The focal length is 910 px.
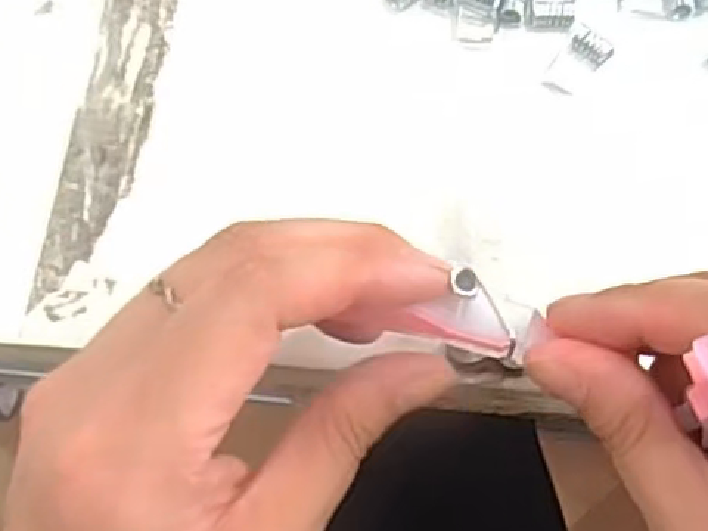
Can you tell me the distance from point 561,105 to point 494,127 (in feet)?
0.070

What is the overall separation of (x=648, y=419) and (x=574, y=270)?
0.231 feet

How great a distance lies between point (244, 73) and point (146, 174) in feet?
0.140

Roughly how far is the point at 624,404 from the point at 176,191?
147 mm

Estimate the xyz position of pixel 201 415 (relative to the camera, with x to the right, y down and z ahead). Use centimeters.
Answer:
(-2.7, 2.7, 17.6)

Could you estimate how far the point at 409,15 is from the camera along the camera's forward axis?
11.31 inches

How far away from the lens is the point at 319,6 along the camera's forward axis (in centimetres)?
29.3

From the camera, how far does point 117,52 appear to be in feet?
0.961

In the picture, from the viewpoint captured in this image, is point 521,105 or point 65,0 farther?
point 65,0

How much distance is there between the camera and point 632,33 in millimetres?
274

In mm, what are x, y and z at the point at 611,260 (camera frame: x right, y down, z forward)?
(74, -1, 253)

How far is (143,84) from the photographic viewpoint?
0.288 metres

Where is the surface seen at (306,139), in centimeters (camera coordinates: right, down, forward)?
(-1.3, -3.8, 27.9)

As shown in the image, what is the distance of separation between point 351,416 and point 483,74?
0.124m

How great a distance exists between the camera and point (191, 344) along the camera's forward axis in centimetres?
17.7

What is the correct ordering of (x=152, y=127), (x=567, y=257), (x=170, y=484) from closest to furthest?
1. (x=170, y=484)
2. (x=567, y=257)
3. (x=152, y=127)

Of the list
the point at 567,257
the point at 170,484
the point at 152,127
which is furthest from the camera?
the point at 152,127

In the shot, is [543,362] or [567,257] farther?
[567,257]

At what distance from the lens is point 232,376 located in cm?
17.9

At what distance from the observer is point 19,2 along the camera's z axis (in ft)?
0.988

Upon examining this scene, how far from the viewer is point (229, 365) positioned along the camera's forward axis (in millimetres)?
179

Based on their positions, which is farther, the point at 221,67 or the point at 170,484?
the point at 221,67

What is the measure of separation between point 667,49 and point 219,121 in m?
0.139
